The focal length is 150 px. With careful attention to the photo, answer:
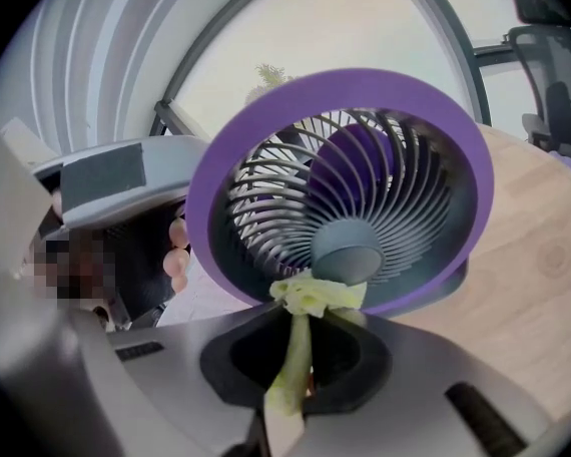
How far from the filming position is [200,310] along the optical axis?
0.399 m

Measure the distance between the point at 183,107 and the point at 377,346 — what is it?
1.466 meters

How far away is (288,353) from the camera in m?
0.092

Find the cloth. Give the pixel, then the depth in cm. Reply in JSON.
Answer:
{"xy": [313, 295], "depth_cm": 9.7}

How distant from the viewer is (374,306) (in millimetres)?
100

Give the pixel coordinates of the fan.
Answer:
(378,172)

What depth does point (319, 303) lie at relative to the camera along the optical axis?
0.095m

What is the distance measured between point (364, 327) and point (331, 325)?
20mm

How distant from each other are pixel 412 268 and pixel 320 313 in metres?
0.076

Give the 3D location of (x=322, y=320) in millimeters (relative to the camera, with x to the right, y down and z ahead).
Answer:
(22, 59, 85)

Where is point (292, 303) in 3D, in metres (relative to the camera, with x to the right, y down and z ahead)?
(0.004, 0.052, 0.098)

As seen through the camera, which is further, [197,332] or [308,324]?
[308,324]

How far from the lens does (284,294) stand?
102 millimetres

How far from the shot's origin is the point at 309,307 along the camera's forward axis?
95mm

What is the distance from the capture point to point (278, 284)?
0.107m

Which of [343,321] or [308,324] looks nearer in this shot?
[343,321]

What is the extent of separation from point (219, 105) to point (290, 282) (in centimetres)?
116.8

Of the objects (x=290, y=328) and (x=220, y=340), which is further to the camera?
(x=290, y=328)

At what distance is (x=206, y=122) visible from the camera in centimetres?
89.5
